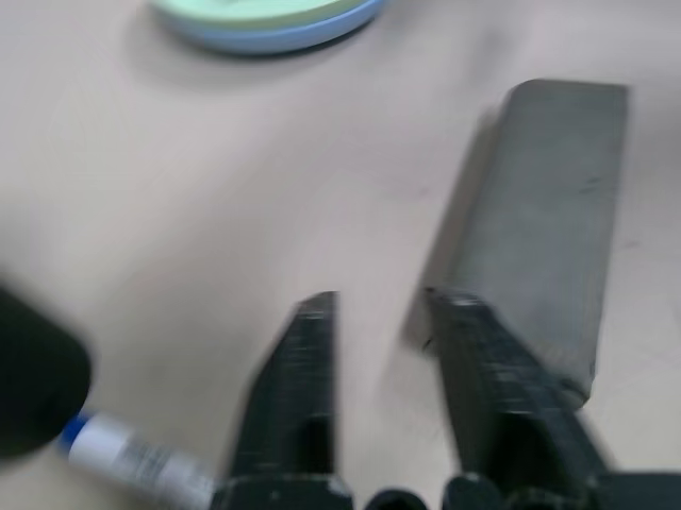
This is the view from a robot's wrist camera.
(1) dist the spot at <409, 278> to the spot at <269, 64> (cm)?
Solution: 16.9 cm
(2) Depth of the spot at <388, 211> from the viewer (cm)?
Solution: 19.3 cm
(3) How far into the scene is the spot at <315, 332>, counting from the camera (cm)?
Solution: 7.9 cm
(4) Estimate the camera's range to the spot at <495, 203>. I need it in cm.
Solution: 16.9 cm
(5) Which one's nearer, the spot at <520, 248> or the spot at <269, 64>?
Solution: the spot at <520, 248>
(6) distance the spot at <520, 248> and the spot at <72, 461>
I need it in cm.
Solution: 18.0 cm
